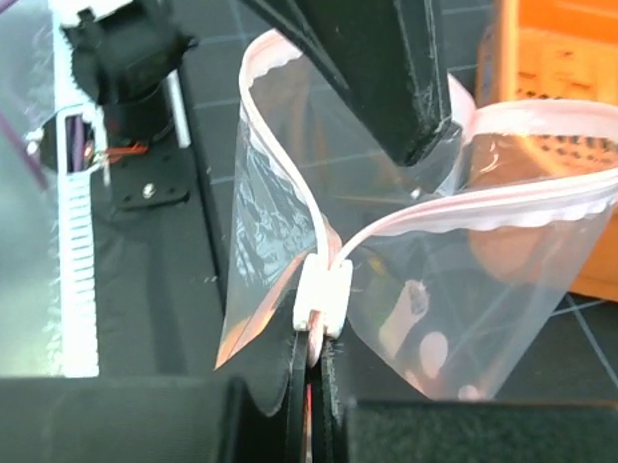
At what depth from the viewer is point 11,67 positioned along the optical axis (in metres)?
0.57

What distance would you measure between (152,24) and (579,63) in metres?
0.47

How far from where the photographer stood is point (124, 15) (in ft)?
1.34

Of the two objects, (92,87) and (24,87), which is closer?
(92,87)

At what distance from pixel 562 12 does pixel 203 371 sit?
553 millimetres

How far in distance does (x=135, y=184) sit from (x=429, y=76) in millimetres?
452

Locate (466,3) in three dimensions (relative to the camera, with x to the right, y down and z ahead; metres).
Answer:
(0.207, -0.300, 0.684)

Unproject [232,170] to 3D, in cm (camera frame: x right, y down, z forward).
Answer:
(-7.5, -6.1, 52.0)

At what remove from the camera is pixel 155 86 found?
0.47 m

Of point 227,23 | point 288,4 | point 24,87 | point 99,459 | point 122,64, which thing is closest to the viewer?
point 99,459

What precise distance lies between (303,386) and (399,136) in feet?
0.14

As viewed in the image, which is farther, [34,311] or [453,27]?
[453,27]

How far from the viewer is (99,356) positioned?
1.354 ft

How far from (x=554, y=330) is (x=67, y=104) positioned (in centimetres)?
52.4

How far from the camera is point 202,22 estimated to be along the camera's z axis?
63.5 centimetres

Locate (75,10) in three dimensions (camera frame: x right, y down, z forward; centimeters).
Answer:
(-17.3, -16.4, 38.9)

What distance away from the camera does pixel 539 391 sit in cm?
41.7

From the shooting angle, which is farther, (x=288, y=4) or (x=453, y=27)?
(x=453, y=27)

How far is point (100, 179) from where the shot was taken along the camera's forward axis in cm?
50.1

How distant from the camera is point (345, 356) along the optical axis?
0.09 m

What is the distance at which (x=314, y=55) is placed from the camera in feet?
0.32

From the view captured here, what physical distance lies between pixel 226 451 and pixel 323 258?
0.247 feet

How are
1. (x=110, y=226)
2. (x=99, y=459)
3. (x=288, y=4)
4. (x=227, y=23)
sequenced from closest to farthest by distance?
(x=99, y=459)
(x=288, y=4)
(x=110, y=226)
(x=227, y=23)
